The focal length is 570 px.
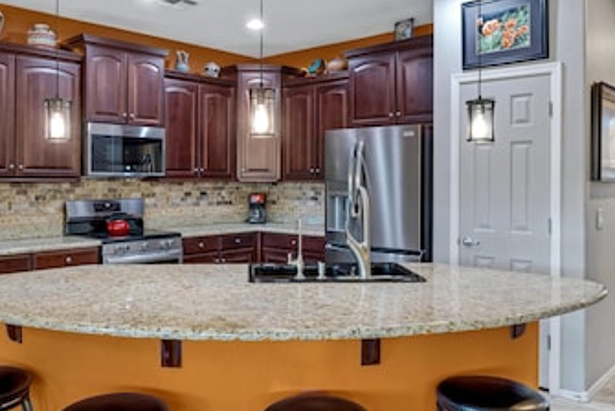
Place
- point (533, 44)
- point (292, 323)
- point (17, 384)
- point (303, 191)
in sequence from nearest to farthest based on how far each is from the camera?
point (292, 323)
point (17, 384)
point (533, 44)
point (303, 191)

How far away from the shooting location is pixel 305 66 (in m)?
6.11

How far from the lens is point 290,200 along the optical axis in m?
6.12

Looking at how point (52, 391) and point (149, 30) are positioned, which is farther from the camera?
point (149, 30)

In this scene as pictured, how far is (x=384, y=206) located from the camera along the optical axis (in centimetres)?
442

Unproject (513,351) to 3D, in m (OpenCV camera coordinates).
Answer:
(0.86, 0.61, 2.52)

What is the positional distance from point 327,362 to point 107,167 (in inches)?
124

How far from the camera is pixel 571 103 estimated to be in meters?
3.61

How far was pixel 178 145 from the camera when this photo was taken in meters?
5.19

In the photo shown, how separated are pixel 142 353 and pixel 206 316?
433mm

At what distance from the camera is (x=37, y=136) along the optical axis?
4.16m

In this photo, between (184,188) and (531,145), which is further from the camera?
(184,188)

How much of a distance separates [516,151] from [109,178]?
3.25 metres

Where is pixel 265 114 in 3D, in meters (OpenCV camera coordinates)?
(-0.21, -0.45, 2.78)

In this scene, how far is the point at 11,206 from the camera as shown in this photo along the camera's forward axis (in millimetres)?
4326

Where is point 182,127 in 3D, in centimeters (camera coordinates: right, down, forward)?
(-116, -72, 520)

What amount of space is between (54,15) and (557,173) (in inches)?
157

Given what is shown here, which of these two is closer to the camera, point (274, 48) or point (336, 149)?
point (336, 149)

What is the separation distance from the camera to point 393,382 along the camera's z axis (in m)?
2.22

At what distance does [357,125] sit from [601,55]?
1866 millimetres

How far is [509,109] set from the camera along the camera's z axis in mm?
3851

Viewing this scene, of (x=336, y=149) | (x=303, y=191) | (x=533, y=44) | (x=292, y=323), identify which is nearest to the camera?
(x=292, y=323)

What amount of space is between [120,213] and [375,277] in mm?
3167
